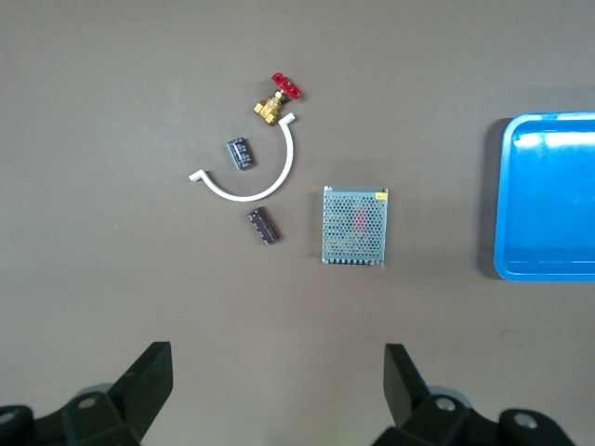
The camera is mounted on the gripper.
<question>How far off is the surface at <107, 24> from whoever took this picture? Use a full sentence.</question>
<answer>From where the picture was taken, the surface at <107, 24> is about 58.1 centimetres away.</answer>
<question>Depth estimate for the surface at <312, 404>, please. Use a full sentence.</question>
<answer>Looking through the camera, the surface at <312, 404> is about 66.9 centimetres away.</answer>
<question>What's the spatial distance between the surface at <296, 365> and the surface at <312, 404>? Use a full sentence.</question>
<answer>The estimated distance from the surface at <312, 404> to the surface at <296, 365> is 8.5 centimetres.</answer>
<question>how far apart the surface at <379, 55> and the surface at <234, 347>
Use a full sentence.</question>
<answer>The distance of the surface at <379, 55> from the surface at <234, 347> is about 55.7 centimetres.</answer>
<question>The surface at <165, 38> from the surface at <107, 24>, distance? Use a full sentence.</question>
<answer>Measured in 3D, the distance from the surface at <165, 38> to the surface at <107, 24> is 9.7 centimetres.</answer>
